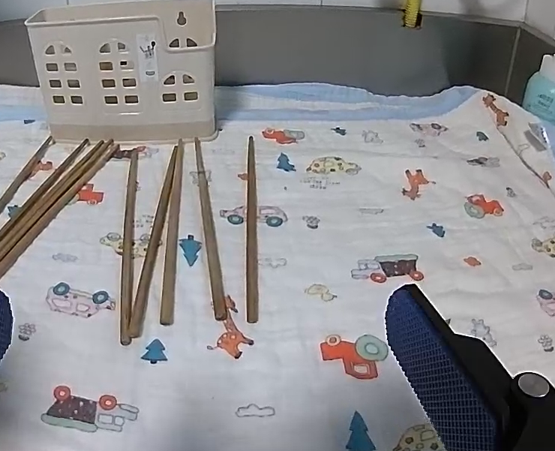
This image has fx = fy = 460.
Input: Work out which of the holder seen at 125,74 and point 295,309 is closer to the camera.
Output: point 295,309
Input: Can you see whether point 214,326 or point 184,173 is farther from the camera?
Output: point 184,173
Input: Of point 212,441 and point 399,184, which lies nearer to the camera?
Output: point 212,441
Input: Give the depth of point 212,241 relative to the camera.
Output: 36.7 centimeters
Input: How far does point 125,223 lie from the point of view of this shot?
Output: 37.4 centimeters
